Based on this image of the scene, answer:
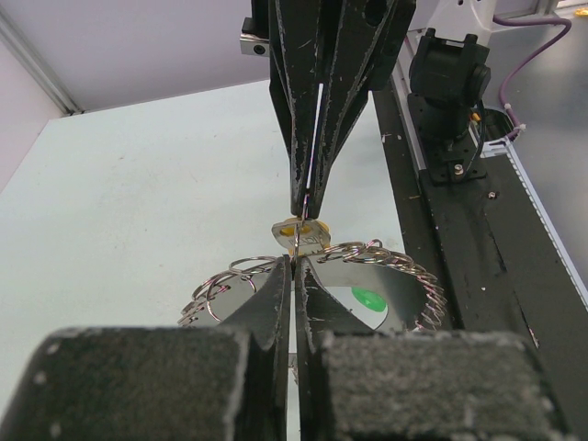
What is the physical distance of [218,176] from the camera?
0.58m

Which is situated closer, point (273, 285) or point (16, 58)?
point (273, 285)

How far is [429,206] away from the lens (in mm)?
462

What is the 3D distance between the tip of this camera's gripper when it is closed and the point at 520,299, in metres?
0.33

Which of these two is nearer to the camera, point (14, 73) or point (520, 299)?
point (520, 299)

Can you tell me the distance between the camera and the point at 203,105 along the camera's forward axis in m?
0.71

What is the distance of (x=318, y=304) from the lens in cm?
9.6

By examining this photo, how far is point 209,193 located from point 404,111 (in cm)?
33.5

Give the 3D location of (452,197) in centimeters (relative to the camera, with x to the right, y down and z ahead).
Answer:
(20.0, -3.3, 46.0)

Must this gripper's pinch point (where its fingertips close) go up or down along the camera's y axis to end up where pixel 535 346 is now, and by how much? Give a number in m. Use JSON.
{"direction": "down", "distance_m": 0.101}

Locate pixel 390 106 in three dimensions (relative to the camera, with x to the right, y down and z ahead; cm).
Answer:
(15.6, -19.7, 60.0)

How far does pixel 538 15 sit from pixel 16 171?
105.1 centimetres

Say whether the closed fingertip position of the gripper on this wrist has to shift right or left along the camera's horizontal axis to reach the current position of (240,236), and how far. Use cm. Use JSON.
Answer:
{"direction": "left", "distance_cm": 7.7}

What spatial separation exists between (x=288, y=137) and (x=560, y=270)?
37.4 cm

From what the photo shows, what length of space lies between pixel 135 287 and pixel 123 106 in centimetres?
54.5

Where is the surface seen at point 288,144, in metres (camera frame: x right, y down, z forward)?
(-0.003, -0.033, 0.151)

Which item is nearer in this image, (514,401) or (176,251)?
(514,401)

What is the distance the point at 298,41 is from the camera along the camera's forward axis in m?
0.13

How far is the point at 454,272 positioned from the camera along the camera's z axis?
15.80 inches

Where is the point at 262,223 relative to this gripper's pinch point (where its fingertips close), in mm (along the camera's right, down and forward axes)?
(-47, -17, 355)

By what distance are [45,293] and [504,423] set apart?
0.62m

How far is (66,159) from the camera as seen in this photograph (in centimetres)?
69.2

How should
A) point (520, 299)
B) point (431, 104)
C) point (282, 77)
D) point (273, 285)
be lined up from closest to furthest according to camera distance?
point (273, 285)
point (282, 77)
point (520, 299)
point (431, 104)

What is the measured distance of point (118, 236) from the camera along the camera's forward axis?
54.6 cm

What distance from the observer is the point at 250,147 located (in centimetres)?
60.5

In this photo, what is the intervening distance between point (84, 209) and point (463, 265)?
582 millimetres

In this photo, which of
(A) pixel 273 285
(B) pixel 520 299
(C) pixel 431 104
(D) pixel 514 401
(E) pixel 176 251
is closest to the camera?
(D) pixel 514 401
